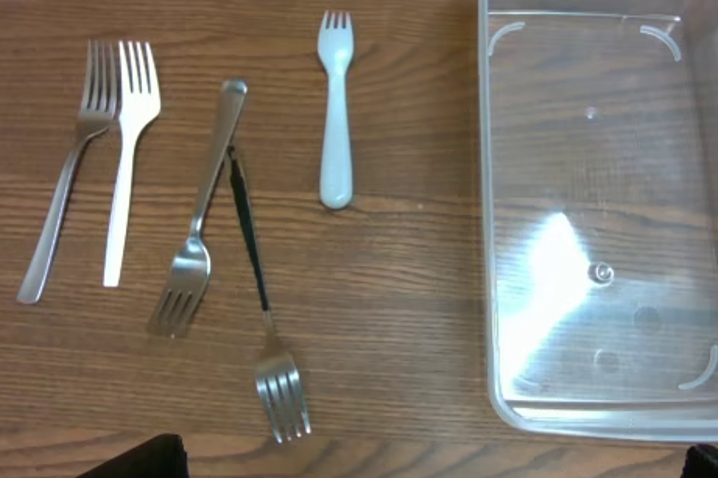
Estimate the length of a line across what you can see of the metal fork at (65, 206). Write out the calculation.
Actual span: about 18.7 cm
Opposite edges: (39, 298), (111, 46)
Span in the image = sqrt((111 - 39)^2 + (298 - 46)^2) = 262 px
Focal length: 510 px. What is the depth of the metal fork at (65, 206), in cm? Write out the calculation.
Depth = focal length * actual span / span in the image = 510 * 18.7 / 262 = 36.4 cm
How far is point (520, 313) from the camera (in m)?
0.331
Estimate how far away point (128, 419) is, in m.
0.305
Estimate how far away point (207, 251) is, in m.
0.332
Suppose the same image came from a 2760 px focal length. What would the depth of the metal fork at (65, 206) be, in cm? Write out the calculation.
Depth = focal length * actual span / span in the image = 2760 * 18.7 / 262 = 197.0 cm
